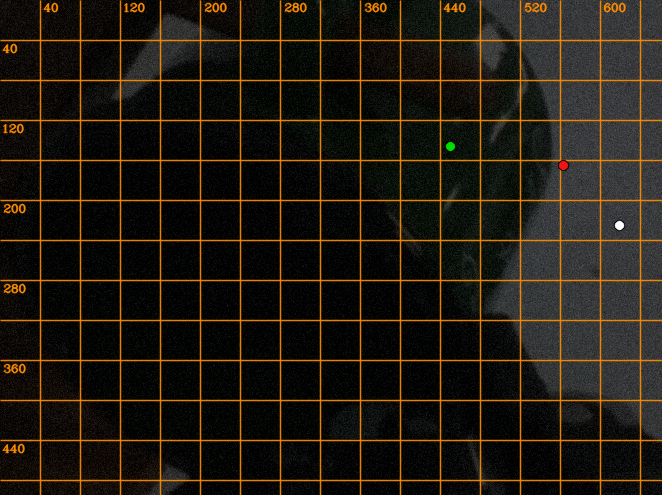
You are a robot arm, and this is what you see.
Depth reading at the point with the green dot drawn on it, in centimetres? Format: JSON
{"result_cm": 20.6}
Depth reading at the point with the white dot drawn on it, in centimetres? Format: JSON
{"result_cm": 53.3}
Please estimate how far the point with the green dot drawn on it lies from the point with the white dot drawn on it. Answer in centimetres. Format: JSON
{"result_cm": 34.3}
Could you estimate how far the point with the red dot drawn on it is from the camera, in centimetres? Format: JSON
{"result_cm": 53.3}
